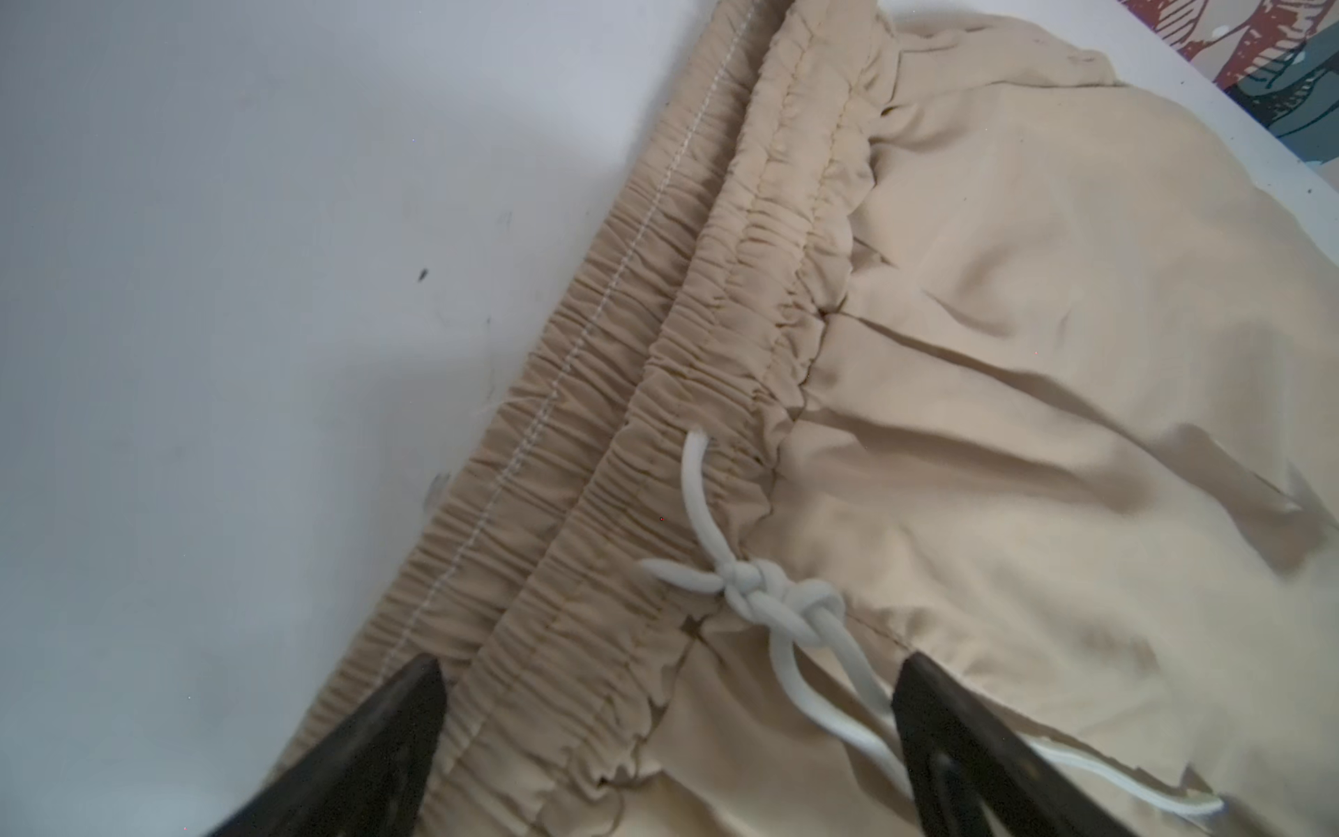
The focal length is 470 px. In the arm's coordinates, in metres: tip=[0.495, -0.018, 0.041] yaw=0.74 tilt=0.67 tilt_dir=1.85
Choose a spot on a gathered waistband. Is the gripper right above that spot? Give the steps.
Gathered waistband: at (653, 363)
Going straight down, the gripper lands at: (635, 647)
Offset right in the image ≈ 0.004 m
Offset up in the image ≈ 0.063 m
Image right, in the arm's axes = (cos(yaw), sin(yaw)) = (cos(0.74), sin(0.74)) = (0.738, 0.674)
Image up, in the arm's axes = (-sin(yaw), cos(yaw)) = (-0.674, 0.738)
Move = offset right * image right + offset up * image up = 0.004 * (0.738, 0.674) + 0.063 * (-0.674, 0.738) = (-0.040, 0.049) m
Goal = tip + move = (0.495, -0.018) + (-0.040, 0.049) = (0.455, 0.031) m
Length of the move = sqrt((-0.040)^2 + 0.049^2) = 0.063 m
Lined up (within 0.02 m)? 0.063 >= 0.02, so no
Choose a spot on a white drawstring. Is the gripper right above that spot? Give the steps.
White drawstring: at (761, 586)
Going straight down, the gripper lands at: (635, 647)
Offset right in the image ≈ 0.031 m
Offset up in the image ≈ 0.011 m
Image right, in the arm's axes = (cos(yaw), sin(yaw)) = (cos(0.74), sin(0.74)) = (0.738, 0.674)
Image up, in the arm's axes = (-sin(yaw), cos(yaw)) = (-0.674, 0.738)
Move = offset right * image right + offset up * image up = 0.031 * (0.738, 0.674) + 0.011 * (-0.674, 0.738) = (0.015, 0.029) m
Goal = tip + move = (0.495, -0.018) + (0.015, 0.029) = (0.510, 0.011) m
Length of the move = sqrt(0.015^2 + 0.029^2) = 0.033 m
Lined up (within 0.02 m)? 0.033 >= 0.02, so no
